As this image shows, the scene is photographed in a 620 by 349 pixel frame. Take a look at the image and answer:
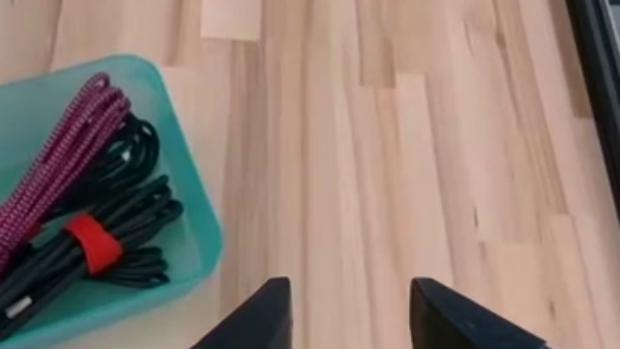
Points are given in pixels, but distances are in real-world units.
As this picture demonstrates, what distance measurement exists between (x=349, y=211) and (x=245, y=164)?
0.073 meters

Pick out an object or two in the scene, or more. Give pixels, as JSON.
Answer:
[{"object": "red tie", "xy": [91, 241]}, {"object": "maroon cable", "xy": [24, 186]}]

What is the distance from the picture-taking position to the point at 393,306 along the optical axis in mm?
327

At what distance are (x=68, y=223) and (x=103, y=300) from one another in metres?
0.047

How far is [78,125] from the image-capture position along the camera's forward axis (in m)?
0.277

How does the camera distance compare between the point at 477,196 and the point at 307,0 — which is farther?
the point at 307,0

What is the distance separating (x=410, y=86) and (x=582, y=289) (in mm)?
179

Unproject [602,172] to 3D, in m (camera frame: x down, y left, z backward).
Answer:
(-0.001, -0.212, -0.394)

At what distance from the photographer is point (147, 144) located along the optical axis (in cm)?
32.4

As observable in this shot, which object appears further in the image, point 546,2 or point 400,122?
point 546,2

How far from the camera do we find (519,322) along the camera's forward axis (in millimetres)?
338

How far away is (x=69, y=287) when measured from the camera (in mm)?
289

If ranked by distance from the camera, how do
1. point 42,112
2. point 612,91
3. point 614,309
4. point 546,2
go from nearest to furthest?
point 42,112 < point 614,309 < point 612,91 < point 546,2

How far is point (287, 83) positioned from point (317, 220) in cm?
9.9

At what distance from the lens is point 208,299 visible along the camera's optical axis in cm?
31.0

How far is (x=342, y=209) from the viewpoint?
34.6cm

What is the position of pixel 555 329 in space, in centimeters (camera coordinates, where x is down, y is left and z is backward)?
(9.9, -15.6, -34.0)

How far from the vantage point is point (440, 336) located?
0.087 metres
